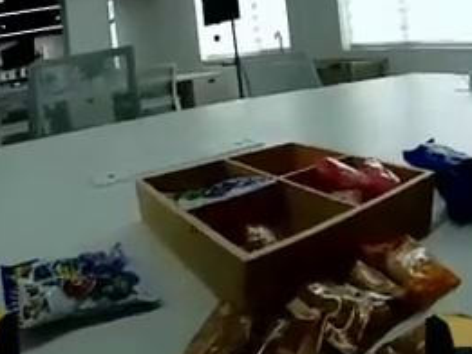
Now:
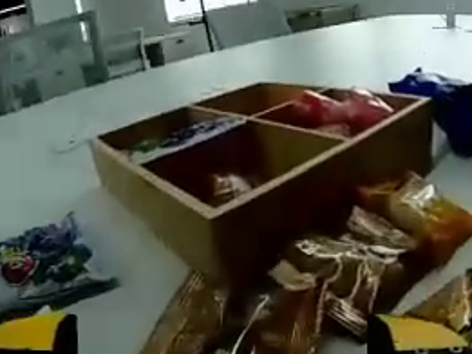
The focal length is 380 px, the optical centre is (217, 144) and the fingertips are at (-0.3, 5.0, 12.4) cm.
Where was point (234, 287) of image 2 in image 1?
[257, 314]
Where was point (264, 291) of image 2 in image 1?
[281, 318]
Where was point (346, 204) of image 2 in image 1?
[351, 258]
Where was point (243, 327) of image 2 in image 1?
[263, 343]
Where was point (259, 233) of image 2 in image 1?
[278, 275]
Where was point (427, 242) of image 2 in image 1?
[410, 293]
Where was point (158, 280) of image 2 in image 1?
[195, 305]
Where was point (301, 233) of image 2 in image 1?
[313, 278]
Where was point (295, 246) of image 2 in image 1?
[307, 287]
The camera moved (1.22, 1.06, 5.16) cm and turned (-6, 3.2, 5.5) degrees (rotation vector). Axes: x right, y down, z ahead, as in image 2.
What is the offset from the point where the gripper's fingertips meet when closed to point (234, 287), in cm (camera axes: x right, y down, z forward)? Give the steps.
Same point in image 1: (257, 314)
Lens distortion: too large to triangulate
Depth ≈ 15.8 cm
Right of the camera ≈ 0.8 cm
Down from the camera ≈ 6.3 cm
Offset = (right, down, depth) − fingertips = (0.8, 6.3, 15.8) − (-0.3, 5.0, 12.4) = (1.1, 1.3, 3.4) cm
Between the fingers? no
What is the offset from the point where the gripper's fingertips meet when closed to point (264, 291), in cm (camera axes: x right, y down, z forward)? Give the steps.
Same point in image 1: (281, 318)
Lens distortion: too large to triangulate
Depth ≈ 14.8 cm
Right of the camera ≈ 2.0 cm
Down from the camera ≈ 6.1 cm
Offset = (right, down, depth) − fingertips = (2.0, 6.1, 14.8) − (-0.3, 5.0, 12.4) = (2.3, 1.1, 2.4) cm
Between the fingers? no
